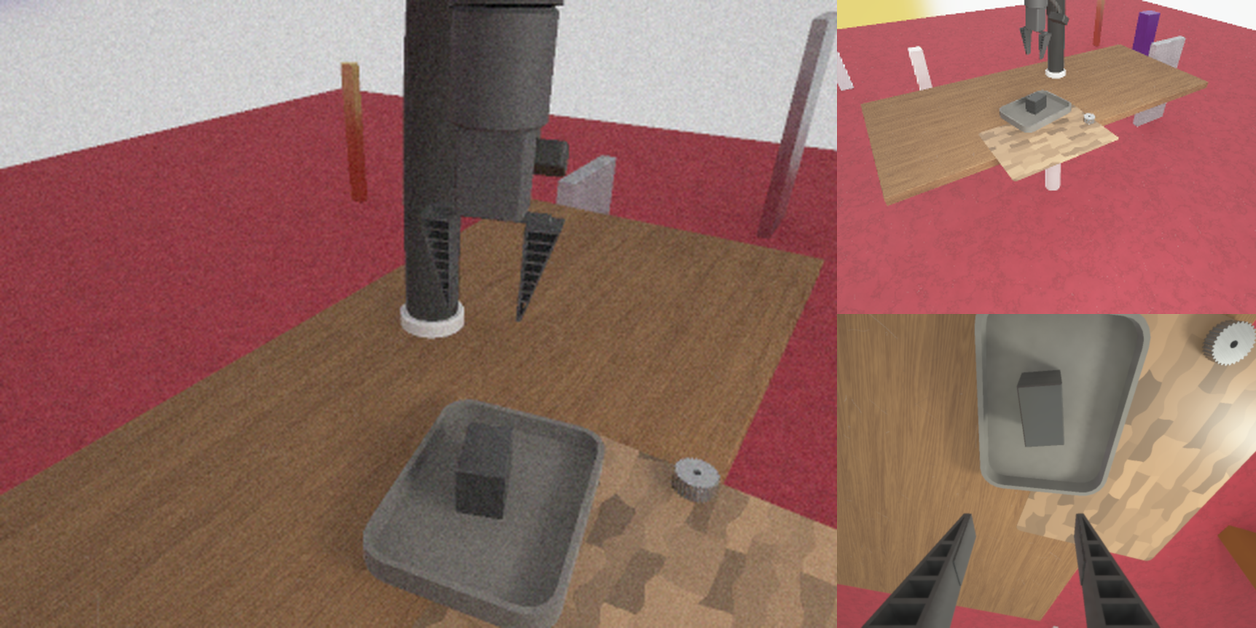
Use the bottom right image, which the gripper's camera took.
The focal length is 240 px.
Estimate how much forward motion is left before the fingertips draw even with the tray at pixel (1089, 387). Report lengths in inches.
About 7.6 in along the axis.
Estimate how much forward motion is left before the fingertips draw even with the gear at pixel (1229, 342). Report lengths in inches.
About 6.8 in along the axis.
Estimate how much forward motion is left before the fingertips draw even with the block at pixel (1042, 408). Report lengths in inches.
About 5.6 in along the axis.
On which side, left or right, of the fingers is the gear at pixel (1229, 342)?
I'm going with right.
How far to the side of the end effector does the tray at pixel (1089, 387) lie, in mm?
Estimate: 64 mm to the right.
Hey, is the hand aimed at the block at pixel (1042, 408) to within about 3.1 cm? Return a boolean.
true
